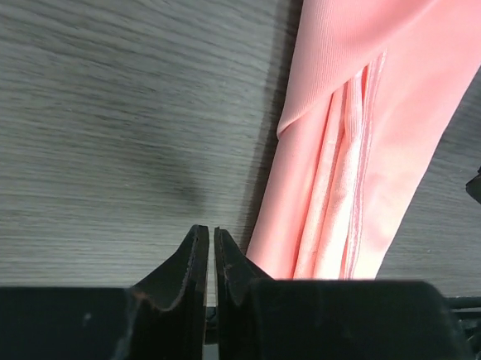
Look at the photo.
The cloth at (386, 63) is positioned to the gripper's right.
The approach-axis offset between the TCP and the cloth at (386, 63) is 5 cm.
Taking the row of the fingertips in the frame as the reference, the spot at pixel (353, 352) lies below it.
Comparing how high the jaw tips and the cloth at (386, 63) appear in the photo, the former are lower.
